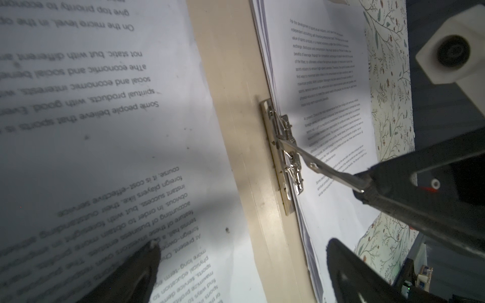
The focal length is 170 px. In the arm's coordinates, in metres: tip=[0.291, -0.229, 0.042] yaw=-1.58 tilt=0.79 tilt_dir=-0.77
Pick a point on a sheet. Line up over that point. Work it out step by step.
Sheet: at (117, 175)
Going straight down, the gripper lands at: (218, 233)
Error right in the picture ≈ -0.057 m
Error up in the picture ≈ 0.039 m
Picture right, in the arm's axes = (cos(yaw), sin(yaw)) = (cos(-1.58), sin(-1.58)) = (-0.009, -1.000)
Picture up, in the arm's axes = (-sin(yaw), cos(yaw)) = (1.000, -0.009)
Move = error right * picture right + error up * picture up = -0.057 * (-0.009, -1.000) + 0.039 * (1.000, -0.009) = (0.040, 0.057) m
New position = tip + move = (0.291, -0.229) + (0.040, 0.057) = (0.331, -0.172) m
Length of the move = sqrt(0.040^2 + 0.057^2) = 0.070 m
Lined up before moving (within 0.02 m)? 0.070 >= 0.02, so no
